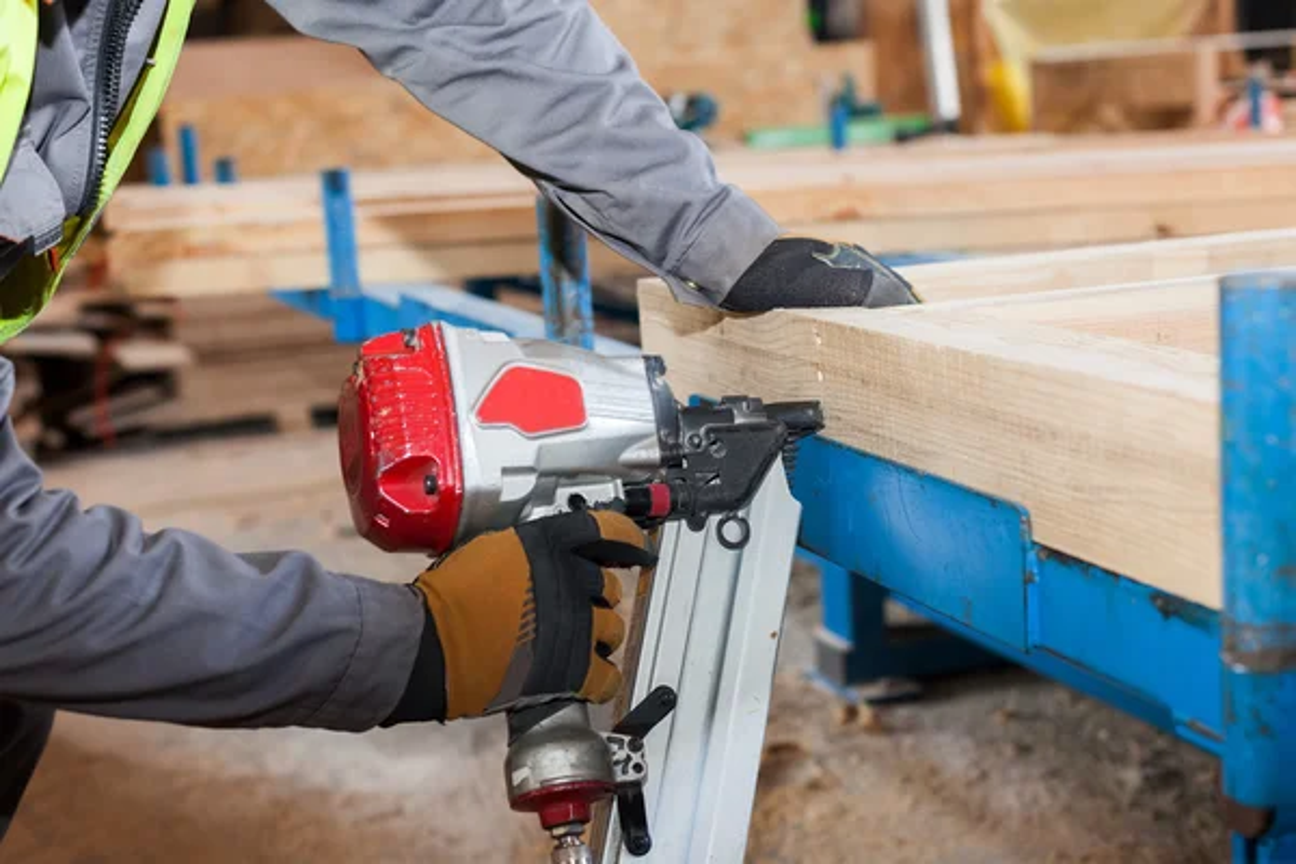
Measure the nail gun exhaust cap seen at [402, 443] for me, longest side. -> about 0.4 ft
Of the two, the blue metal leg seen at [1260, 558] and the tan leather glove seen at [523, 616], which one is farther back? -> the tan leather glove
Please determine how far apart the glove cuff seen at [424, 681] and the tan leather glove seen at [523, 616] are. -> about 0.2 ft
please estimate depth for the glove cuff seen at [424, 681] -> about 4.3 ft
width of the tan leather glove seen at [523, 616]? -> about 0.4 ft
